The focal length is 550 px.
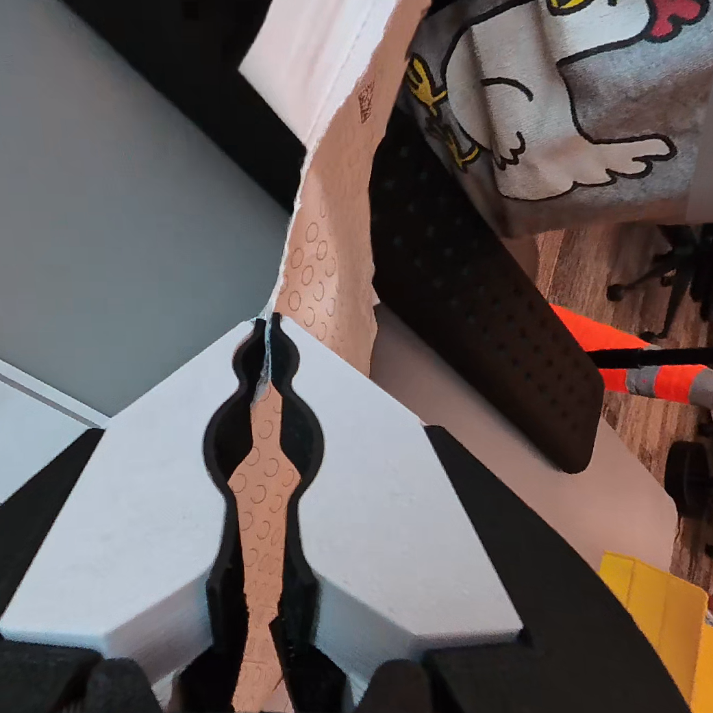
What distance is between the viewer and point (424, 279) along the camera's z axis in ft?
1.135

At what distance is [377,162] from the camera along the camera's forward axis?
0.315 m

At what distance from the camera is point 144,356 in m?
0.229

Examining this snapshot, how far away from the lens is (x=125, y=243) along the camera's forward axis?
0.737 feet

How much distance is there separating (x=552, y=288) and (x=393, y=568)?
2.145 metres

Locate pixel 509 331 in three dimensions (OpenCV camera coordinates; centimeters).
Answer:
(10.4, -1.7, 41.5)

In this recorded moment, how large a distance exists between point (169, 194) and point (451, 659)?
229 millimetres

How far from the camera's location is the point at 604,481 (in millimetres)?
578

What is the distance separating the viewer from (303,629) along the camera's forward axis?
7.5 cm

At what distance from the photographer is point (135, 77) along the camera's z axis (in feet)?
0.756

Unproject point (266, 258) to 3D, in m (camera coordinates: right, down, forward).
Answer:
(-0.048, -0.050, 0.280)

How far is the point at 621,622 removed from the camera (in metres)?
0.070

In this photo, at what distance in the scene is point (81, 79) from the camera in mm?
213

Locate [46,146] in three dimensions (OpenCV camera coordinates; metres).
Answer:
(-0.122, -0.082, 0.202)
